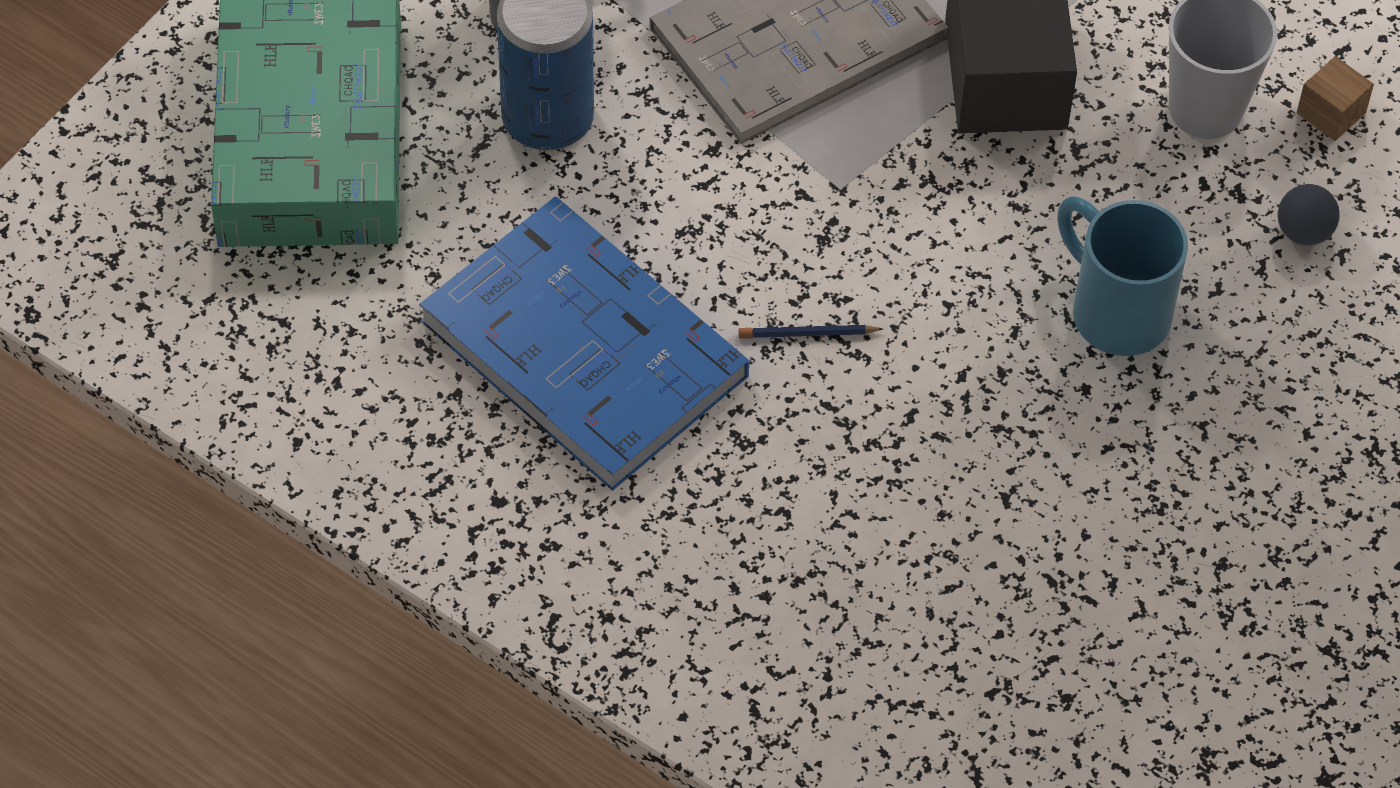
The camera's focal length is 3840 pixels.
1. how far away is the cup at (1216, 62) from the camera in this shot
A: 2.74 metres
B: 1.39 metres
A
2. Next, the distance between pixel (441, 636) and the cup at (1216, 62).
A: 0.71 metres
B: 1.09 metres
B
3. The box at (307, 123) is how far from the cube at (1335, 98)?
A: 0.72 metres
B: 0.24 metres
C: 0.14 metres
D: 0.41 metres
A
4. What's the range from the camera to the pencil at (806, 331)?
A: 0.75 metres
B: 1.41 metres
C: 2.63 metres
C
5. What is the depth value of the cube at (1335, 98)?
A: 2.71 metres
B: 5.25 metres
A
